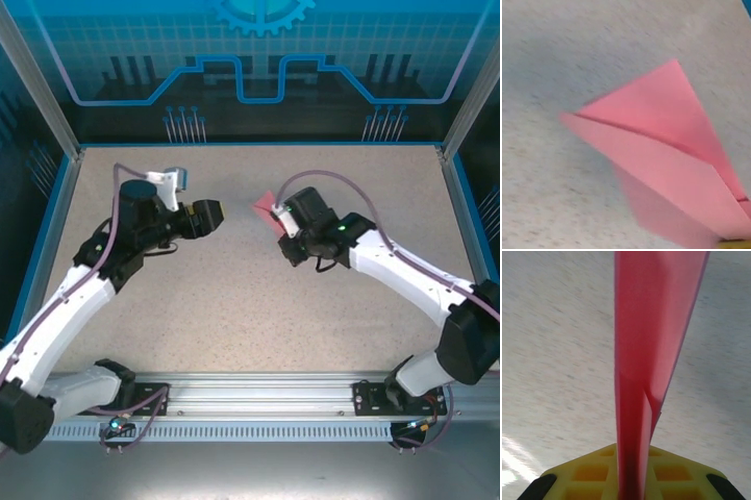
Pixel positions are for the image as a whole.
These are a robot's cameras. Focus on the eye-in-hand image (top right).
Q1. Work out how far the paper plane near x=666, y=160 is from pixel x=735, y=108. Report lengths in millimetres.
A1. 420

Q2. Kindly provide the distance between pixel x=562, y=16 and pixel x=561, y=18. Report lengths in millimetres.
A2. 4

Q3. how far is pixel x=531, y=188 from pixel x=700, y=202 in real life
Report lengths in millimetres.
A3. 192

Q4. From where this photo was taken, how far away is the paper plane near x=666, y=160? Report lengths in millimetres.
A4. 247

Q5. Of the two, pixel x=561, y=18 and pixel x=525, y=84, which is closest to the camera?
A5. pixel x=525, y=84

